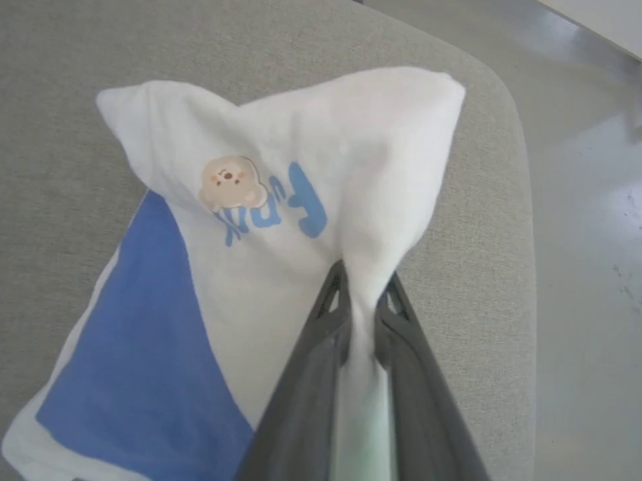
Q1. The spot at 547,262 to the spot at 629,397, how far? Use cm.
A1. Approximately 36.7 cm.

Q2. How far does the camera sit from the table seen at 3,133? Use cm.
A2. Maybe 18.3 cm.

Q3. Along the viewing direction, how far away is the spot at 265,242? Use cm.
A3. Maybe 12.4 cm.

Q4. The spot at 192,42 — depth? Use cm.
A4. Close to 22.9 cm.

